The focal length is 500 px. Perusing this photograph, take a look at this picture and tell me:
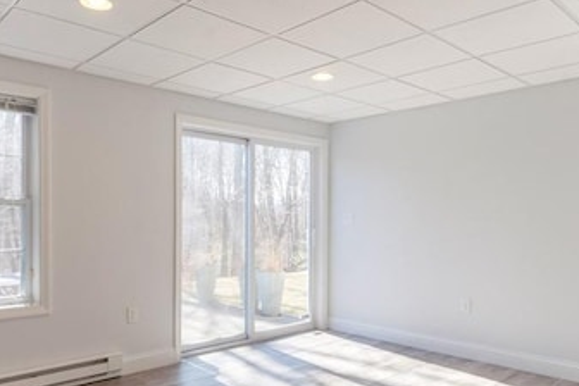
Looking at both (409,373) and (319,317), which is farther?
(319,317)

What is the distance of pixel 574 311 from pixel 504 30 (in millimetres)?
2399

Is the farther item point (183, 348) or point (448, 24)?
point (183, 348)

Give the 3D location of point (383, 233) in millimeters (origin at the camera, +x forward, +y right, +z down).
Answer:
(5436, 993, 447)

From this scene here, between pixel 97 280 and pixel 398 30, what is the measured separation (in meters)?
2.88

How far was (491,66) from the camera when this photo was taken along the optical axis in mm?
3872

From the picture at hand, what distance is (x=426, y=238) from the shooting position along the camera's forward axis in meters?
5.08

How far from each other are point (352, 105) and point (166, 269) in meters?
2.43

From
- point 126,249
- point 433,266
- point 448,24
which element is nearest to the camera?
point 448,24

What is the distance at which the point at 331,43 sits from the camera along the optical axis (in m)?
3.33

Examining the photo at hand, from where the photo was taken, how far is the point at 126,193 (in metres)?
4.15

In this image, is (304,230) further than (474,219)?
Yes

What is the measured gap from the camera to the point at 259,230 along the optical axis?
17.5ft

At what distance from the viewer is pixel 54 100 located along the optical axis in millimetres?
3767

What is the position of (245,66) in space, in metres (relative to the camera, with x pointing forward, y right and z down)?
(3.79, -0.34, -0.93)

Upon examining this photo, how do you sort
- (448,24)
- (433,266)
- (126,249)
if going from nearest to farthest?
1. (448,24)
2. (126,249)
3. (433,266)

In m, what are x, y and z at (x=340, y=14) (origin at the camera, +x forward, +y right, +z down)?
(2.88, 0.27, -0.98)

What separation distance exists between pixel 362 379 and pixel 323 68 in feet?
8.11

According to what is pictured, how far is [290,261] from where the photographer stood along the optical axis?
224 inches

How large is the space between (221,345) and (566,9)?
12.7 ft

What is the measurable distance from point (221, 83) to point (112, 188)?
4.13 ft

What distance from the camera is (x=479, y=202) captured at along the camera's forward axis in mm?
4738

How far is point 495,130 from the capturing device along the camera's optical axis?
15.3 feet
